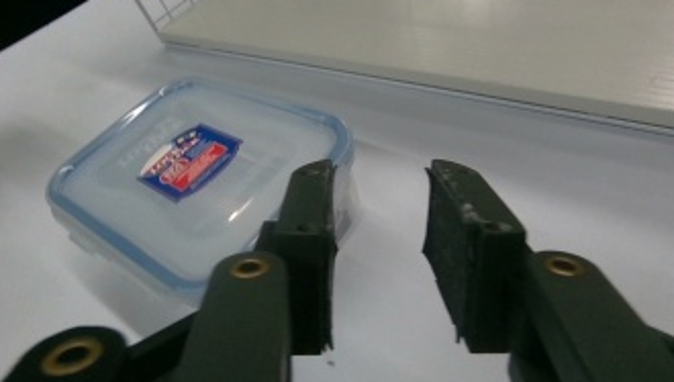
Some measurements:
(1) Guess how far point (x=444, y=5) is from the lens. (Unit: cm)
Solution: Around 28.9 cm.
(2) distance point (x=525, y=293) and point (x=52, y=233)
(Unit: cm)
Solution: Looks like 28.0 cm.
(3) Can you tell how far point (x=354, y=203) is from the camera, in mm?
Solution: Estimated at 216 mm.
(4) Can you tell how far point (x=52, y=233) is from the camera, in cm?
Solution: Roughly 26.9 cm.
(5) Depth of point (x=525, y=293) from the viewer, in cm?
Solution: That's 7.3 cm.
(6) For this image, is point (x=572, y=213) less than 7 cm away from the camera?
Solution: no
